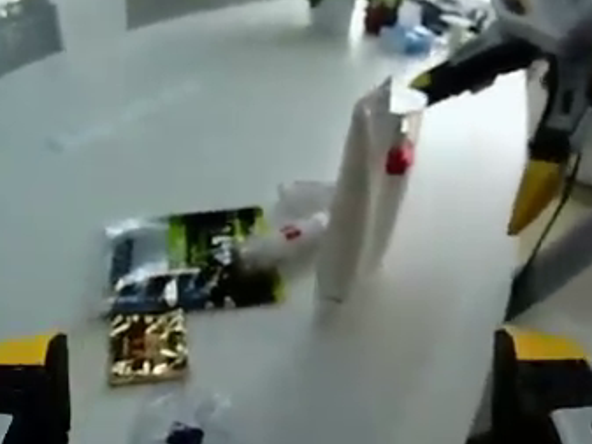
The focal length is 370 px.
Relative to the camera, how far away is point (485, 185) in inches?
17.56

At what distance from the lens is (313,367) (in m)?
0.260

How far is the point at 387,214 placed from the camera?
0.865 ft

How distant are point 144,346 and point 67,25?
270.0cm

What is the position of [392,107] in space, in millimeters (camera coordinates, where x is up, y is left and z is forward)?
(70, -61, 219)

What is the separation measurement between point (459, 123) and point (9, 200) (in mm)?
686

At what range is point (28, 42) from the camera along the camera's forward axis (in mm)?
829

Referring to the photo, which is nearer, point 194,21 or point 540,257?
point 540,257

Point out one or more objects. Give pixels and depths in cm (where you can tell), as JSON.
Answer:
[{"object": "clear packet", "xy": [183, 439]}, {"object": "gold packet", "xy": [144, 346], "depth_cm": 25.5}]

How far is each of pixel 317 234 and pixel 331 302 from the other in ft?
0.200

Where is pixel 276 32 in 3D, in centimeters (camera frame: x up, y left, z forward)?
(53.7, 4.9, 96.5)

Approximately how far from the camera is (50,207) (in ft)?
1.181

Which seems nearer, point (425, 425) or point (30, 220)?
point (425, 425)

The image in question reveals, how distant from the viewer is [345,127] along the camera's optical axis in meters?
0.534

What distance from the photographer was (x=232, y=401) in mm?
234

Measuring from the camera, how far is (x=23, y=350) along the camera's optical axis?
0.079m

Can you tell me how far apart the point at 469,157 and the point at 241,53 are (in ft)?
1.854

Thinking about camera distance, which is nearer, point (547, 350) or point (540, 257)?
point (547, 350)
